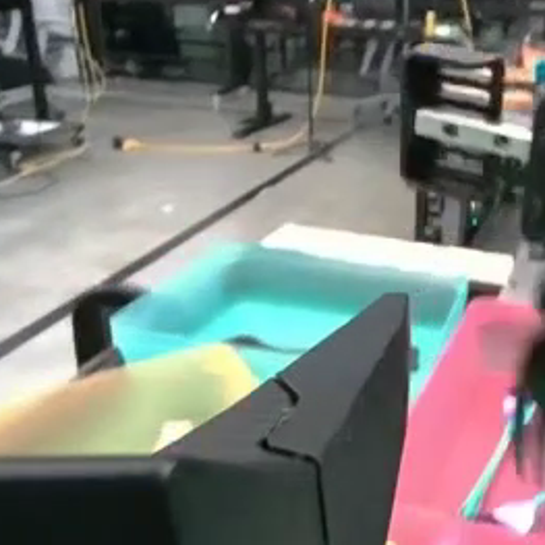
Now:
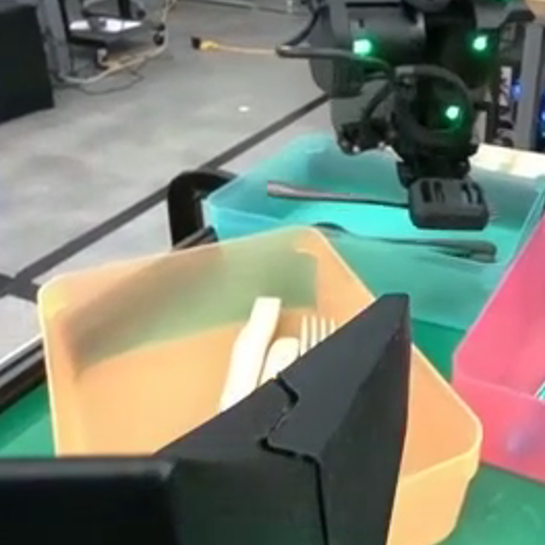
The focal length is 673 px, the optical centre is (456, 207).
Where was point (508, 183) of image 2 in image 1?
[428, 283]
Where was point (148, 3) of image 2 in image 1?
[67, 103]
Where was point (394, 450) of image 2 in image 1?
on the gripper
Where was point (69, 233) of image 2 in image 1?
out of view
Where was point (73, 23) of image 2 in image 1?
out of view
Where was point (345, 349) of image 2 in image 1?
on the gripper
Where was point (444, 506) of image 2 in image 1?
out of view
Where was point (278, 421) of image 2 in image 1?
on the gripper
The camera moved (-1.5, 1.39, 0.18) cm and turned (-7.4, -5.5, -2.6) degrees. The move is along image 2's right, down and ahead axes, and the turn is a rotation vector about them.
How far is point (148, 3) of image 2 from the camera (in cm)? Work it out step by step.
Match in image 1: (67, 103)
Lens distortion: small
Without the rotation = (67, 103) rotated by (7.4, 5.5, 2.6) degrees = (146, 3)
Shift in x = 146 - 148 = -2 px, too small to triangulate
Depth by eye ≈ 456.9 cm
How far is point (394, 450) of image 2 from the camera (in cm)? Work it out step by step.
Match in image 1: it moves with the camera, so can't triangulate
Depth by eye ≈ 9.0 cm
